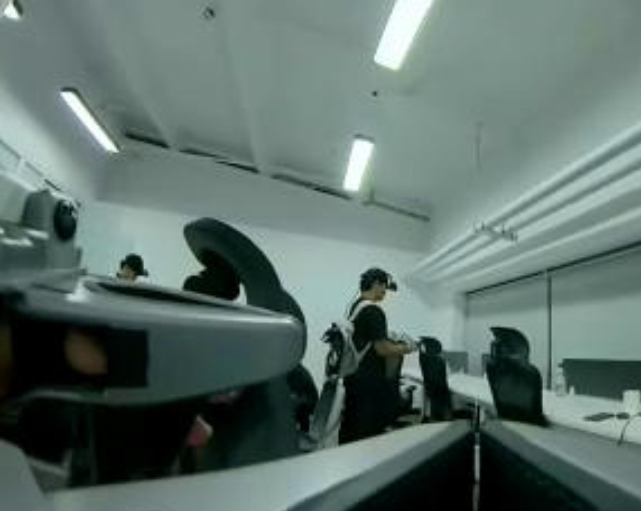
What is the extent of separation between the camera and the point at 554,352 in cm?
213.1

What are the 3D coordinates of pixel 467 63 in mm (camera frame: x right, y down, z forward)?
(1012, -1515, 2248)

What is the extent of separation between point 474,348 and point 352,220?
2.527 meters

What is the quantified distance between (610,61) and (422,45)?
1.397 meters

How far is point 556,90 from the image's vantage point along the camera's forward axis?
2029 mm

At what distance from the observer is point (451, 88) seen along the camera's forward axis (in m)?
2.571

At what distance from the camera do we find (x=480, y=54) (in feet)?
6.928

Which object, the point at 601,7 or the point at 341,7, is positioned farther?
the point at 341,7

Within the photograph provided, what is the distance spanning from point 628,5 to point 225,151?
4822mm

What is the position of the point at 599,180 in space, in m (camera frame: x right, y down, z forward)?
(1.379, -0.414, 1.298)

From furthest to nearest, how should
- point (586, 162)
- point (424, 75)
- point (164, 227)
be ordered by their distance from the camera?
point (164, 227), point (424, 75), point (586, 162)

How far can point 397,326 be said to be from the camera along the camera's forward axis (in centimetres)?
471.3

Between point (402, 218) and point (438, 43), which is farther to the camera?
point (402, 218)

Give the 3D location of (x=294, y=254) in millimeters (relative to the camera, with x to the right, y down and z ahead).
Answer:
(-352, -16, 4874)

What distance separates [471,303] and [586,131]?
2514mm

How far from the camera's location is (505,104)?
7.971 ft

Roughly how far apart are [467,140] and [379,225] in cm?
215.9

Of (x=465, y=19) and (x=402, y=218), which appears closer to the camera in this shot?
(x=465, y=19)

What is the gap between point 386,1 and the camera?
2046 mm

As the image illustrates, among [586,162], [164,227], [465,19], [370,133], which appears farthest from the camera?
[164,227]

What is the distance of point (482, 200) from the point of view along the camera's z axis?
327.6 centimetres

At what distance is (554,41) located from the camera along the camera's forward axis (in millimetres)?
1678

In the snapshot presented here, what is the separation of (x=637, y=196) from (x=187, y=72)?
4050mm
